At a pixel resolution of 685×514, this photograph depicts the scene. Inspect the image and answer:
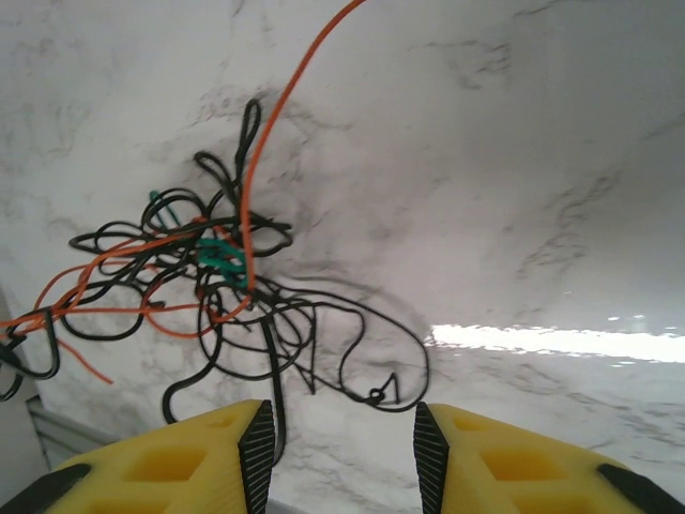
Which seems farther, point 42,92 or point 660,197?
point 42,92

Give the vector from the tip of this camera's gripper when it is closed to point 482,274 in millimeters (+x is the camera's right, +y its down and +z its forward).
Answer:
(50, -30, 59)

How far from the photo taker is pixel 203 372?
0.266 m

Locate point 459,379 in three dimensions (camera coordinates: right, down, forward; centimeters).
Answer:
(4.7, 4.8, 16.8)

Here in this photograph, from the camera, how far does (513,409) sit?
158 millimetres

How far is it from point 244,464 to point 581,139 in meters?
0.124

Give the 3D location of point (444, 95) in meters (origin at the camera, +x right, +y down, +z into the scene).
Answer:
(0.035, -0.056, 0.143)

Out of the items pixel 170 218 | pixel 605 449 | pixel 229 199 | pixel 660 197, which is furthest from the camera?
pixel 170 218

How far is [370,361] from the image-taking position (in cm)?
19.3

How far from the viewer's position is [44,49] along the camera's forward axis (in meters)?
0.286

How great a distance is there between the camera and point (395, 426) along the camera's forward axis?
19.4cm

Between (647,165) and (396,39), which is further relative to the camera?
(396,39)

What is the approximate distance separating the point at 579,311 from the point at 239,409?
0.111 metres

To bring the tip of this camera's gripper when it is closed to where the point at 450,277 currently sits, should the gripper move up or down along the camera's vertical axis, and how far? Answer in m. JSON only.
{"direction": "up", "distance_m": 0.029}

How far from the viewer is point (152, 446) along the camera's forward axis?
0.234 feet

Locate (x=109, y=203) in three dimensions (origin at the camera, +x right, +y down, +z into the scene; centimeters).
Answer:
(-16.1, -3.9, 29.1)

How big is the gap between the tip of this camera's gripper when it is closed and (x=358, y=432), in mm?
126

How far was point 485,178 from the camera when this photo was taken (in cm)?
14.3

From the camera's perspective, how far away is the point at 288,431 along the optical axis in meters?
0.241

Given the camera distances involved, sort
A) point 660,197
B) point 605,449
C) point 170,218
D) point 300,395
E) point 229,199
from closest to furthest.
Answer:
point 660,197
point 605,449
point 229,199
point 300,395
point 170,218

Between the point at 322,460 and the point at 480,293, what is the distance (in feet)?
0.455

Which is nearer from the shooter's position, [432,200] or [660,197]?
[660,197]

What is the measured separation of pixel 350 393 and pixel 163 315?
152 millimetres

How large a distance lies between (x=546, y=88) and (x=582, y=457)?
0.342 feet

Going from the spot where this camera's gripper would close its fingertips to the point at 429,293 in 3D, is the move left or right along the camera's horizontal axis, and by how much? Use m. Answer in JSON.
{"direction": "right", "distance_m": 0.034}

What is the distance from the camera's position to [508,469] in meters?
0.072

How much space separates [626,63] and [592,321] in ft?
0.250
